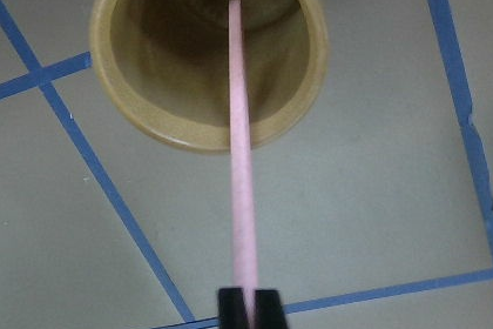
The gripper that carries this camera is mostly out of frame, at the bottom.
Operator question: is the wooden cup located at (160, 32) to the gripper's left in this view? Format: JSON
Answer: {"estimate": true}
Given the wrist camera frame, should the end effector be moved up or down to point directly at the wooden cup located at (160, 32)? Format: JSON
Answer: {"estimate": "up"}
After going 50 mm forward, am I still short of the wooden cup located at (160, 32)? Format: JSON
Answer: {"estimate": true}
